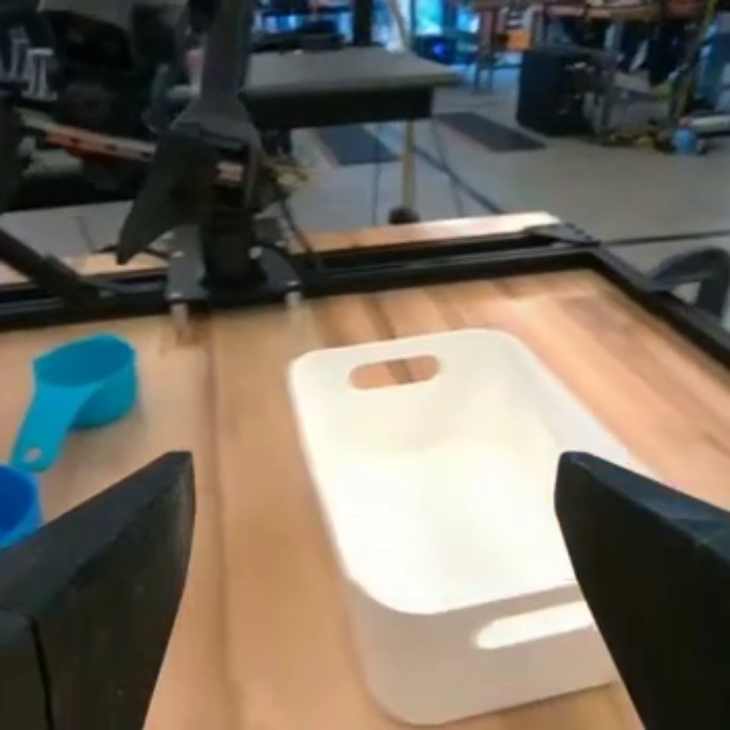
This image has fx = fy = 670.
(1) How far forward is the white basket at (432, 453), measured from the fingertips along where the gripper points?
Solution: 11.7 inches
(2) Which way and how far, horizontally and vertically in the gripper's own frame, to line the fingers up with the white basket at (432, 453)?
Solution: right by 2.4 inches / down by 6.2 inches
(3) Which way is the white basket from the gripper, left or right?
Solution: right
